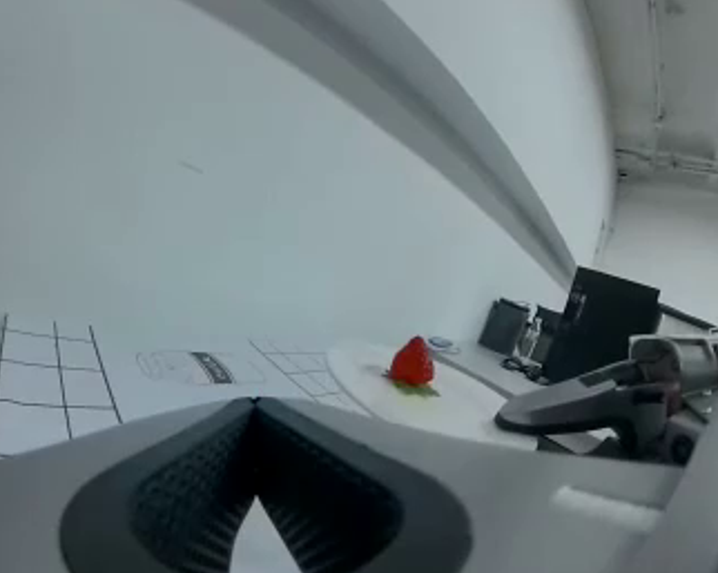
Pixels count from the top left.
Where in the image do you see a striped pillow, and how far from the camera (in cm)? I don't see any striped pillow in this image.
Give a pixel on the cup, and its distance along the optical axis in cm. I can't see the cup here.
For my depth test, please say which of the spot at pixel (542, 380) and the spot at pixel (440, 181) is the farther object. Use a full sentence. Measured from the camera, the farther of the spot at pixel (542, 380) and the spot at pixel (440, 181) is the spot at pixel (542, 380).
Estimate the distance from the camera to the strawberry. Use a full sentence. The picture puts the strawberry at a depth of 25.0 centimeters.
